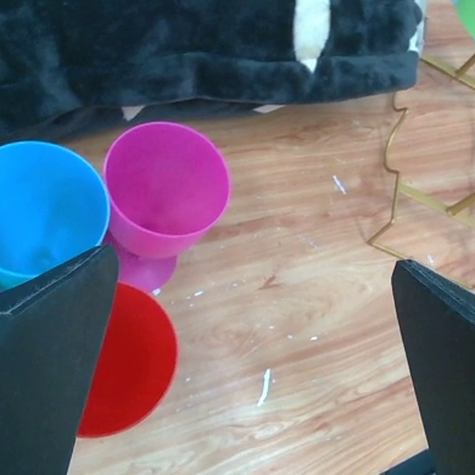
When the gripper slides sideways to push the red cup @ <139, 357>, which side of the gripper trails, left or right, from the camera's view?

right

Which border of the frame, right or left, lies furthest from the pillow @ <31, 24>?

right

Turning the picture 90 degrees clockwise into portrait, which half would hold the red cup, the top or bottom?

top

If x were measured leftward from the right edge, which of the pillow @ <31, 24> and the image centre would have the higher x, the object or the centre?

the object

